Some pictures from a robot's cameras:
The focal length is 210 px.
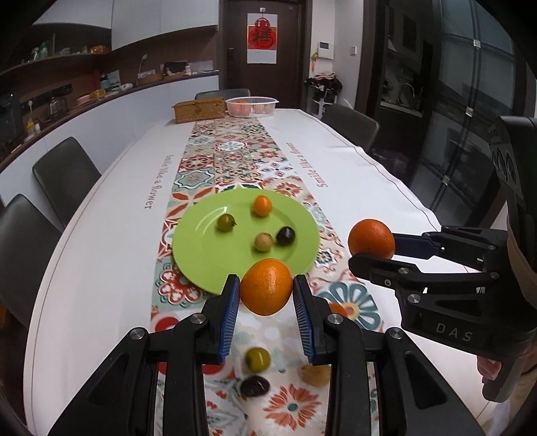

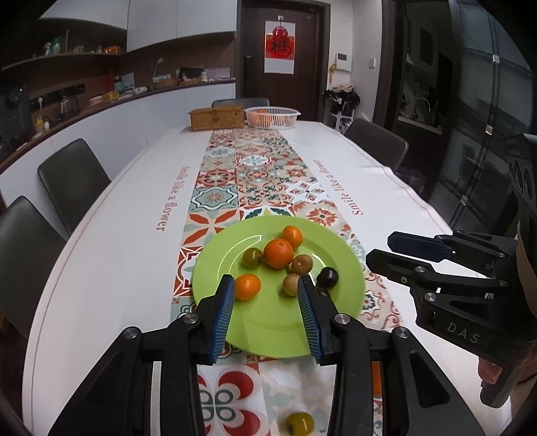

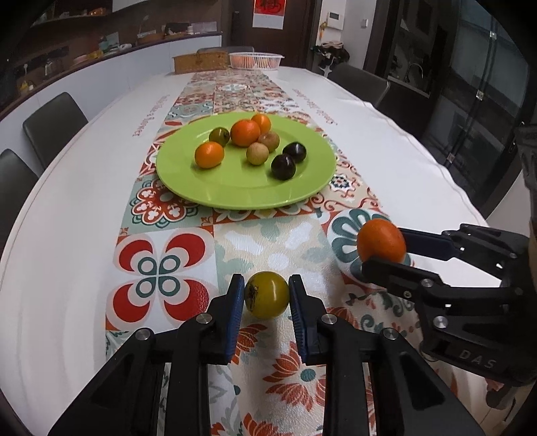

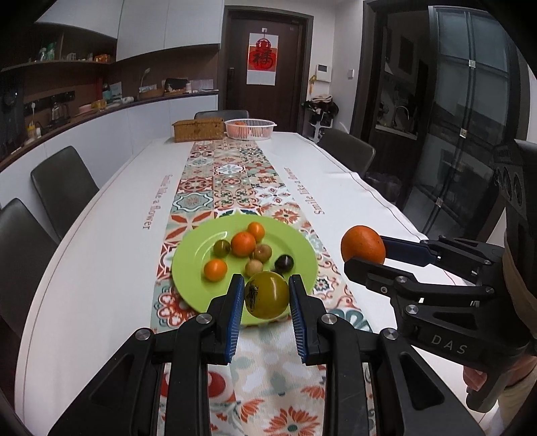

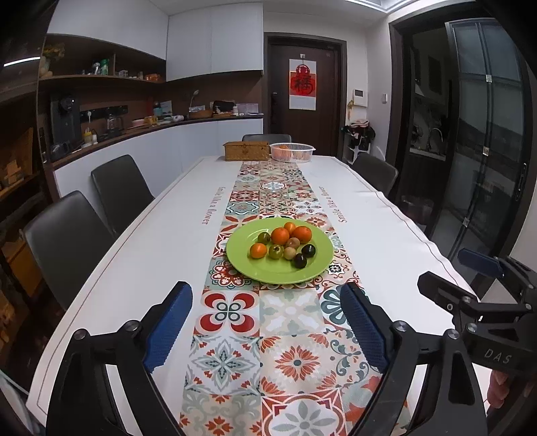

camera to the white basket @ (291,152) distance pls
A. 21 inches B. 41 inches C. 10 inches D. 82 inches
B.
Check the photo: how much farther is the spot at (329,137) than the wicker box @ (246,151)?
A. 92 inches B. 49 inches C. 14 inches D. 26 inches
B.
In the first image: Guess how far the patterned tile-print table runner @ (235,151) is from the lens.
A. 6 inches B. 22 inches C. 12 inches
B.
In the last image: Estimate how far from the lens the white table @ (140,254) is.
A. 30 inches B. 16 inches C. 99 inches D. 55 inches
B.
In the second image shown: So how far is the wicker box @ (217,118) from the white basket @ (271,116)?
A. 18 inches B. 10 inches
B.
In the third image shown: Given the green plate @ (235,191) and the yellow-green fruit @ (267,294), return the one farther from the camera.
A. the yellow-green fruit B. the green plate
B.
